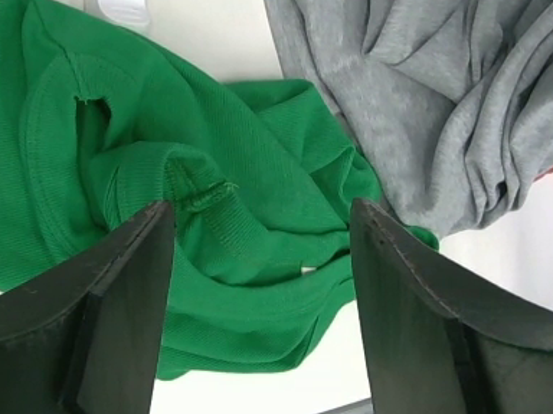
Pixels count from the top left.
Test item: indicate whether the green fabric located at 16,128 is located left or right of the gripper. left
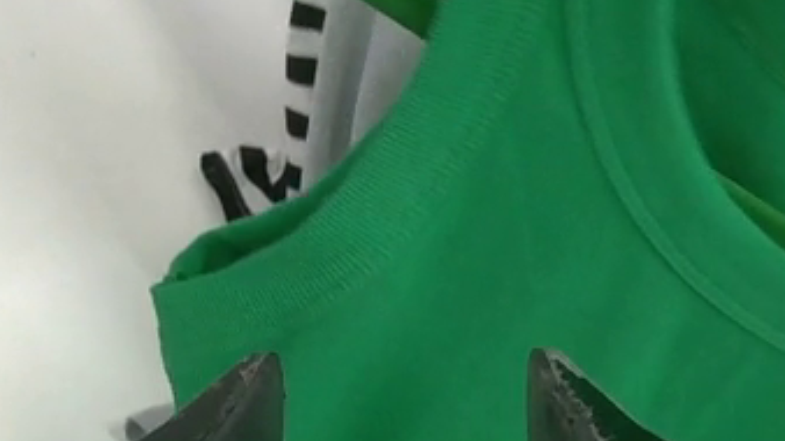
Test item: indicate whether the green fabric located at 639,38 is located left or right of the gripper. right
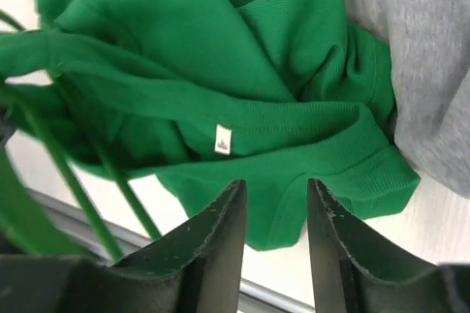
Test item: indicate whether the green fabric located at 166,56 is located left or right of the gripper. left
